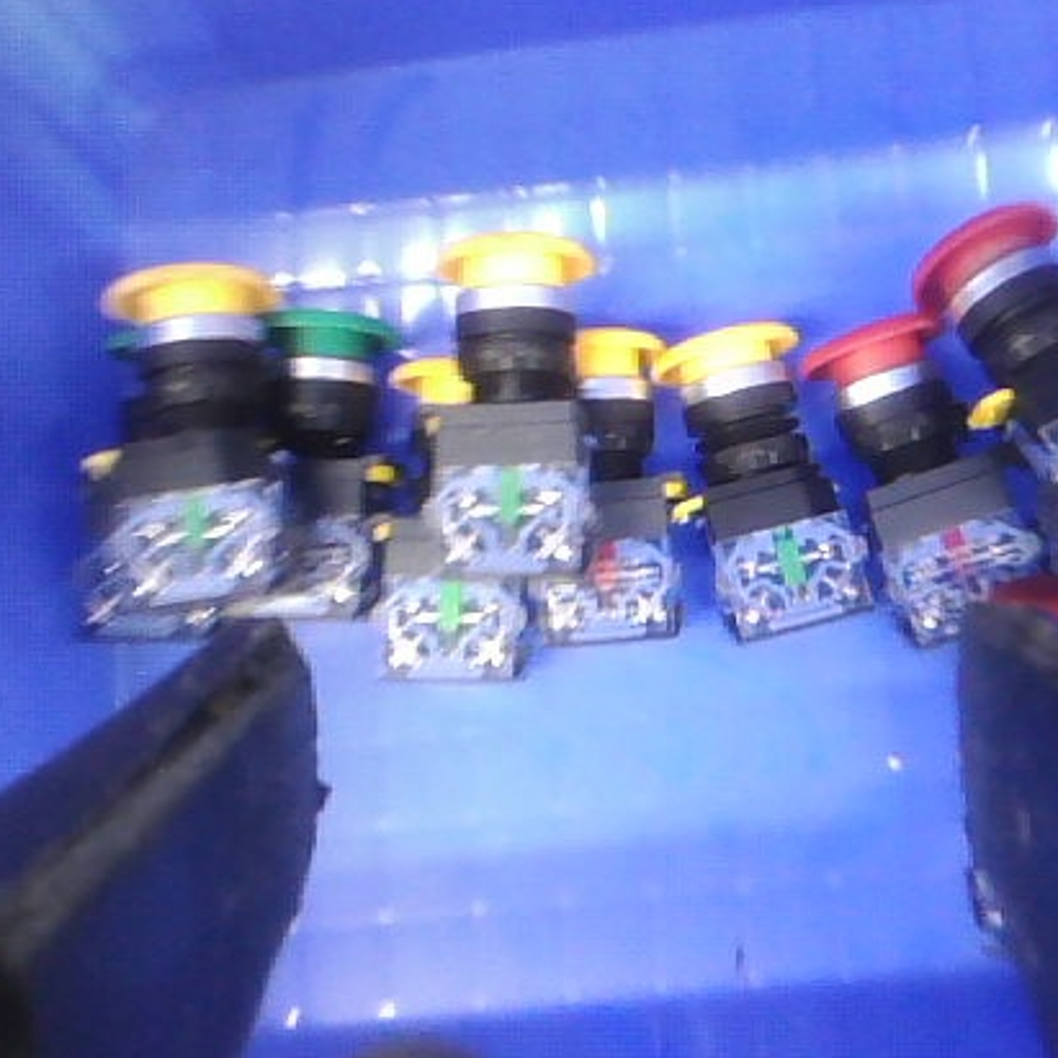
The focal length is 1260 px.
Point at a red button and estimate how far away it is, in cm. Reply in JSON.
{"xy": [1023, 225], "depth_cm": 29.2}
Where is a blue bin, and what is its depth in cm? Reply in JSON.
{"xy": [747, 70], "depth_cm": 36.1}
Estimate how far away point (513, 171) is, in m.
0.36
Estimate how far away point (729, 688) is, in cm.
32.2
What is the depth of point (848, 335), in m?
0.31
